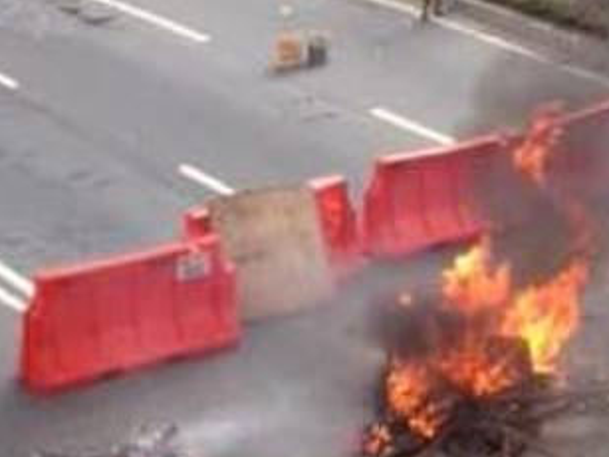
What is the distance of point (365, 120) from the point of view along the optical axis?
66.8ft

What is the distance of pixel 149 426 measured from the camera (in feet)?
46.2

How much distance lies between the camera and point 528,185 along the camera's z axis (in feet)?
57.6

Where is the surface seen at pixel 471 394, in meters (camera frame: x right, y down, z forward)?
(1.07, 1.06, 13.95)

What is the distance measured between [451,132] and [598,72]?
2697mm

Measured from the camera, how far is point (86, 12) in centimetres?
2391

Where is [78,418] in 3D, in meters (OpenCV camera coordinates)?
(-1.47, 1.23, 14.17)

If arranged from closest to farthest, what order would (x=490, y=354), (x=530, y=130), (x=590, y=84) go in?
(x=490, y=354)
(x=530, y=130)
(x=590, y=84)

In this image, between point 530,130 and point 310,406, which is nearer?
point 310,406

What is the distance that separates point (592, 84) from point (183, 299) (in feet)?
25.0

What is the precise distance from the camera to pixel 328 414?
46.6 ft

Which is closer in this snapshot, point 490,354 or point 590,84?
point 490,354

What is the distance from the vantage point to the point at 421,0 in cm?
2455

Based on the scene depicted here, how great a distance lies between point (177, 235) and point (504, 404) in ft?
13.9

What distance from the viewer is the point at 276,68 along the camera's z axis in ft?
71.9

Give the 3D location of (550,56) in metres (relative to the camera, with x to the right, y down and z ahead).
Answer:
(2.57, -1.79, 22.60)

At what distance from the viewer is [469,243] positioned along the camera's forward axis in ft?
56.0

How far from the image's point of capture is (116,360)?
48.6 feet

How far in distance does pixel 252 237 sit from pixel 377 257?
1602 millimetres

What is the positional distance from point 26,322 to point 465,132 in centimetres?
656

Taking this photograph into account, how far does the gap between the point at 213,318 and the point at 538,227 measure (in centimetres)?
324

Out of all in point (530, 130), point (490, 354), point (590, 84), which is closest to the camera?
point (490, 354)
